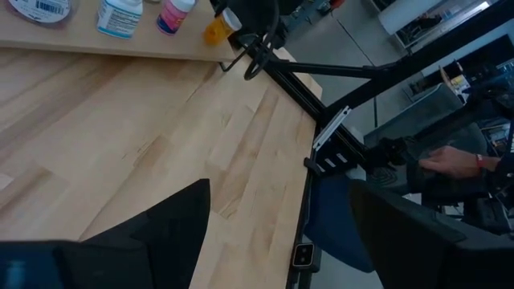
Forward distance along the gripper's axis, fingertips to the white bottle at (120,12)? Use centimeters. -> 31.1
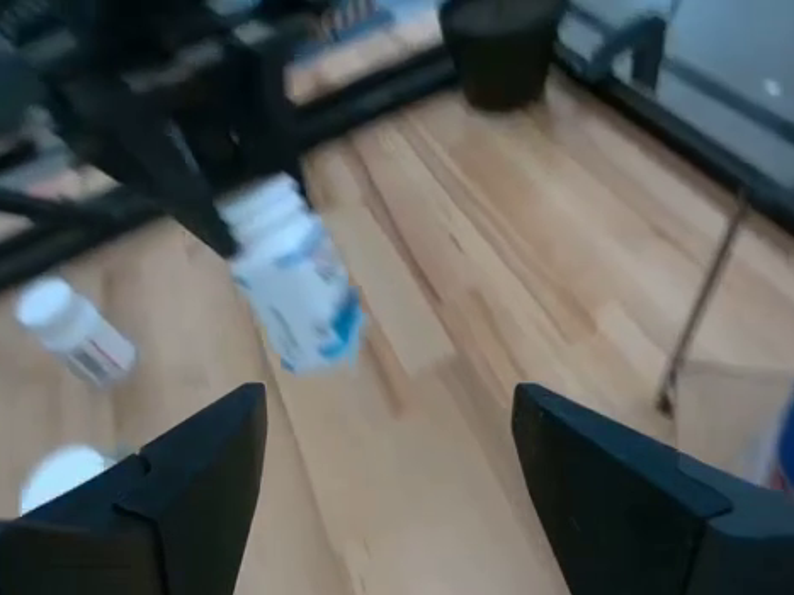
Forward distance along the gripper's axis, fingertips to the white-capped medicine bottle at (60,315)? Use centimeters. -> 29.0
